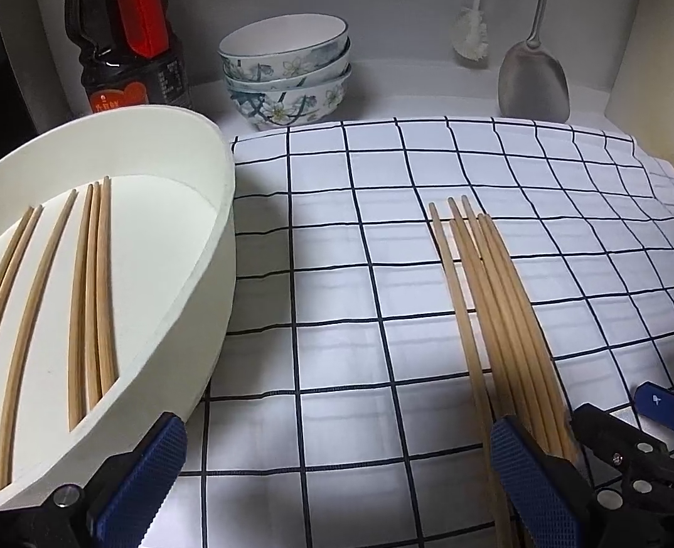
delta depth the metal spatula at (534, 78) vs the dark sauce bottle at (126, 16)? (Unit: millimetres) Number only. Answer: 90
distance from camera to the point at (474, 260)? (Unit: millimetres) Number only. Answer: 233
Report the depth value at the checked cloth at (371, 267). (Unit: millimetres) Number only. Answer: 233
